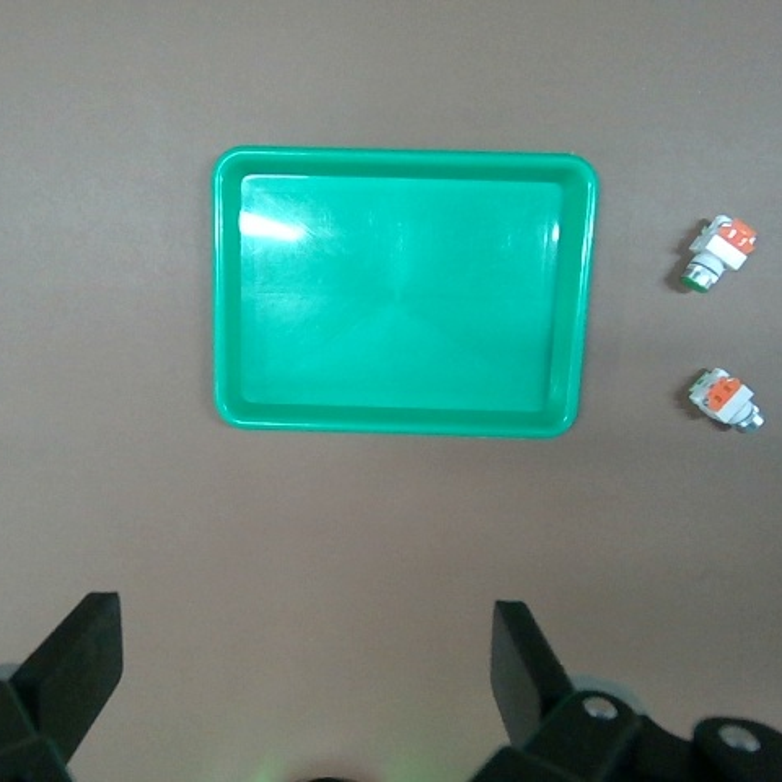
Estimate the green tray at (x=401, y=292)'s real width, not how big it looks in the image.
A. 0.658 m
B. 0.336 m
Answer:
B
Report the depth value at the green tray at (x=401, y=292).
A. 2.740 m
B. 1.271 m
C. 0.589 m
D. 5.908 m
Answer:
C
